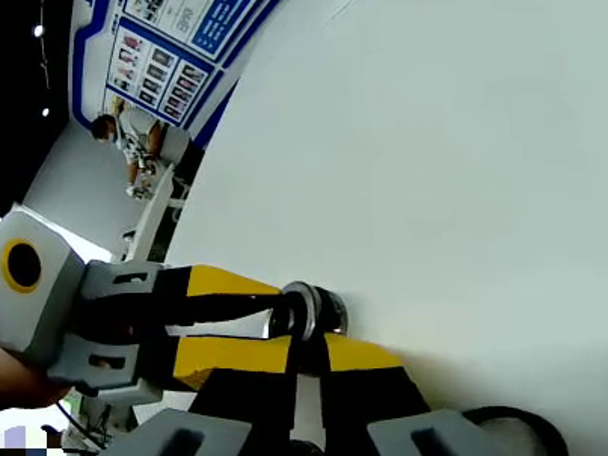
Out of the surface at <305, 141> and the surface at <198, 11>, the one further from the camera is the surface at <198, 11>.
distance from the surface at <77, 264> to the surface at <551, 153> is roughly 23.5 cm
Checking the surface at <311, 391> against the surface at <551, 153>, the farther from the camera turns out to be the surface at <311, 391>.
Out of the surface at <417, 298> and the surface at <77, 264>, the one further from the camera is the surface at <77, 264>.
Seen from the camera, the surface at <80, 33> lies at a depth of 223.3 cm.
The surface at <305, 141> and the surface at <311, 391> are 19.2 cm apart.
